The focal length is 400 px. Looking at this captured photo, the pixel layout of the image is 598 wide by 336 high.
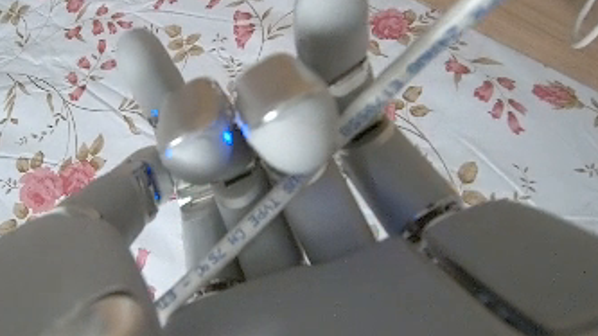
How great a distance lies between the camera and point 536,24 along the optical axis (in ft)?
1.674

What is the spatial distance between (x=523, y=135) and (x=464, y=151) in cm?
6.5

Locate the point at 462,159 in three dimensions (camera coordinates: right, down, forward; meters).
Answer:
(0.160, -0.009, 0.473)

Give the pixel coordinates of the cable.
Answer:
(448,22)

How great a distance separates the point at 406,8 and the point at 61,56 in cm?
46.5

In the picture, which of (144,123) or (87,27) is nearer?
(144,123)

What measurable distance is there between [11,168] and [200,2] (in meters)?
0.326

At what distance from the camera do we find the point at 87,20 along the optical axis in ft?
1.733

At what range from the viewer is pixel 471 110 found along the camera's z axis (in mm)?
500

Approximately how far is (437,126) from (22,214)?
478 mm

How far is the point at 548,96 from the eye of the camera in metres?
0.521

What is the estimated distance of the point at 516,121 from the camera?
1.642 feet

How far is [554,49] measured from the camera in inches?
20.48

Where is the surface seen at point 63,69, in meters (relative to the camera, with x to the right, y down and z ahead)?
(-0.324, -0.127, 0.493)

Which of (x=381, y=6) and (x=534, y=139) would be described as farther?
(x=381, y=6)

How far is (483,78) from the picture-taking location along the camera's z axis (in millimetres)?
520

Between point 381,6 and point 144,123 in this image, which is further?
point 381,6

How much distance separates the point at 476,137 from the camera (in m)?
0.486
